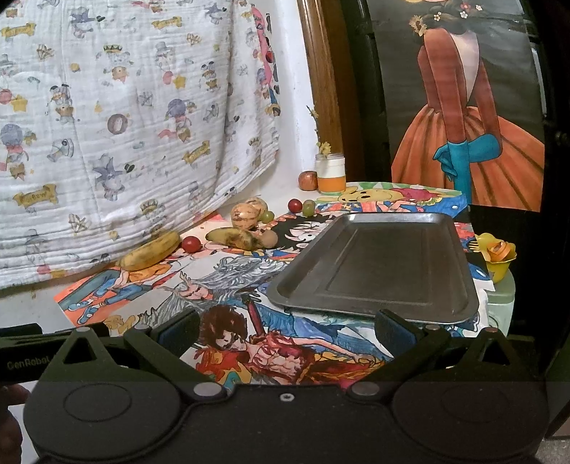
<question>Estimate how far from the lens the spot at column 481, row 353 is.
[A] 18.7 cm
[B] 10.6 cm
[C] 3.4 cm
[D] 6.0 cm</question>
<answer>[D] 6.0 cm</answer>
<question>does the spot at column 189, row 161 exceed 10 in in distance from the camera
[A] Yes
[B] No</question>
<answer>[A] Yes</answer>
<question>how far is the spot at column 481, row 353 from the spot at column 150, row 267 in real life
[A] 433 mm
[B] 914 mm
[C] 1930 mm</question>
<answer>[A] 433 mm</answer>
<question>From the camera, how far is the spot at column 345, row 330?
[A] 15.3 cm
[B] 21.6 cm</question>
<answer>[B] 21.6 cm</answer>
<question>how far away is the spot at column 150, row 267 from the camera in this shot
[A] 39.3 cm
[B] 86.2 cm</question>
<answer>[A] 39.3 cm</answer>
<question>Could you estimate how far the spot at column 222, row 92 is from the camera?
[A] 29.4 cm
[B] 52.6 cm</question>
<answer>[B] 52.6 cm</answer>
